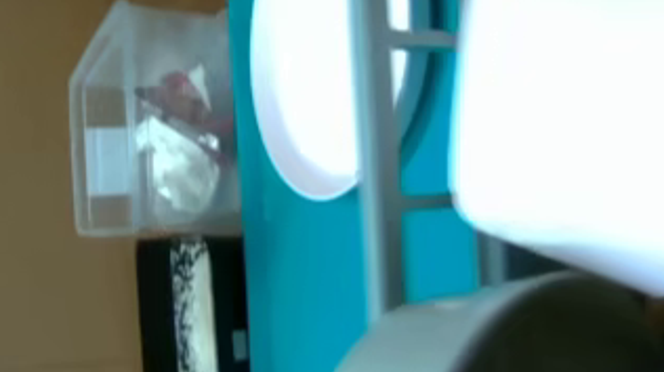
[INFO] depth to the point at (x=662, y=280) (m): 0.16
[INFO] the point at (x=494, y=316) depth (m): 0.17
[INFO] distance from camera to the point at (x=534, y=139) (m): 0.16
[INFO] deeper object, the point at (x=24, y=9) vs the point at (x=284, y=148): point at (x=24, y=9)
[INFO] the point at (x=232, y=80) depth from viewpoint (m): 0.56
[INFO] sensor-to-point at (x=162, y=76) distance (m): 0.52
[INFO] the point at (x=162, y=76) / the point at (x=232, y=80) distance (m): 0.07
